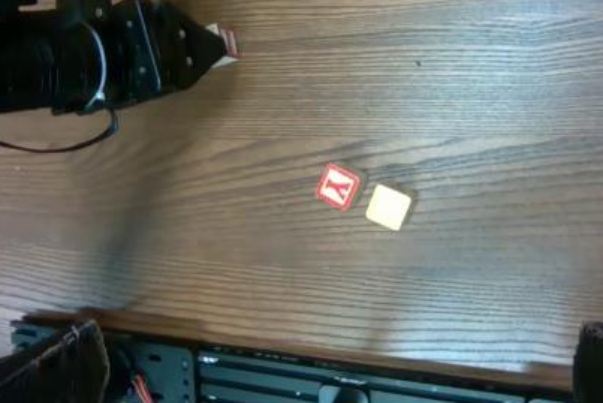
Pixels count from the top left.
[request] With an aperture of 16 mm, is the gripper too narrow for the small wooden block at pixel x=389, y=207?
[reply] yes
[request] Is the width of the red-K block at pixel x=338, y=185 too great for fingers that open to 64 mm?
[reply] no
[request] i want the small wooden block at pixel x=389, y=207 where the red-K block at pixel x=338, y=185 is. how far left/right, up/down and forward/back in camera terms?
[reply] left 41 mm; up 18 mm; forward 10 mm
